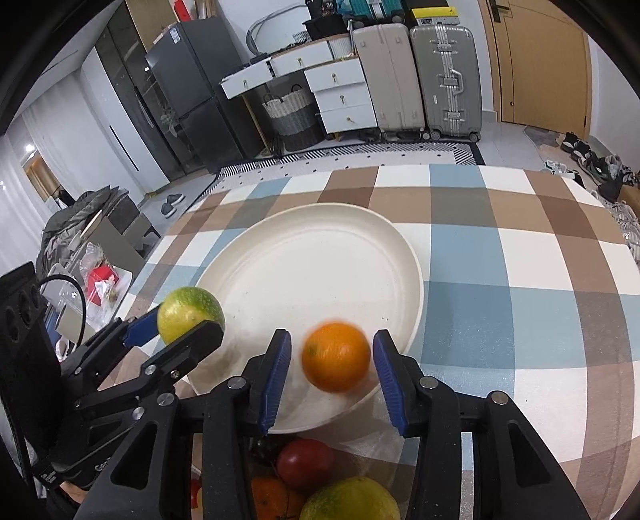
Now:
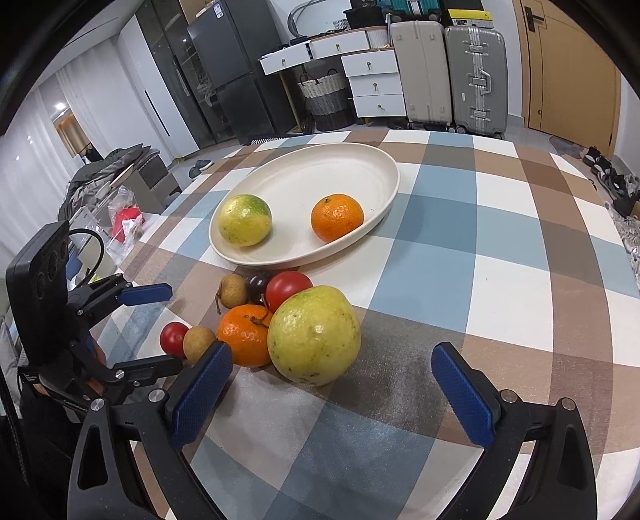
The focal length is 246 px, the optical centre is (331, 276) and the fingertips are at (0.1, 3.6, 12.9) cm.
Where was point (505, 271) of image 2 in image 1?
[546, 382]
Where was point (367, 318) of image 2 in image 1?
[400, 474]
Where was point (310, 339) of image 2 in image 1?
out of view
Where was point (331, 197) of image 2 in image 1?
[325, 332]
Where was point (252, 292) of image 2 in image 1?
[257, 459]
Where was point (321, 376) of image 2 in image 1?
out of view
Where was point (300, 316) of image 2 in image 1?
out of view
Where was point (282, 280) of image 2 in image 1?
[296, 456]
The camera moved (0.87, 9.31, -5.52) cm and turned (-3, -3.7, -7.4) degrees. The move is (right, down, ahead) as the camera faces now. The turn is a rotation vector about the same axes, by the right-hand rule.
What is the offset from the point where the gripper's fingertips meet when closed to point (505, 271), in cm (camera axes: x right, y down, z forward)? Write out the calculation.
Match in image 1: (546, 382)
Lens distortion: too large to triangulate
Depth by eye ≈ 16.1 cm
Right of the camera ≈ 13.9 cm
Down from the camera ≈ -0.4 cm
From the fingertips = (right, down, depth) - fingertips = (13.9, -0.4, 16.1) - (0.1, 3.6, 12.9) = (13.8, -4.0, 3.2) cm
Between the fingers? no
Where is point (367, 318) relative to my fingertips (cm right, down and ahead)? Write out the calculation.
Match in image 1: (400, 474)
Lens distortion: too large to triangulate
Depth by eye ≈ 17.1 cm
Right of the camera = (x - centre x) × depth / focal length = (367 - 331) × 17.1 / 246 = 2.5 cm
Down from the camera = (y - centre y) × depth / focal length = (318 - 276) × 17.1 / 246 = 2.9 cm
From the fingertips = (right, down, depth) - fingertips = (2.5, 2.9, 17.1) - (0.1, 3.6, 12.9) = (2.4, -0.7, 4.2) cm
Between the fingers? no
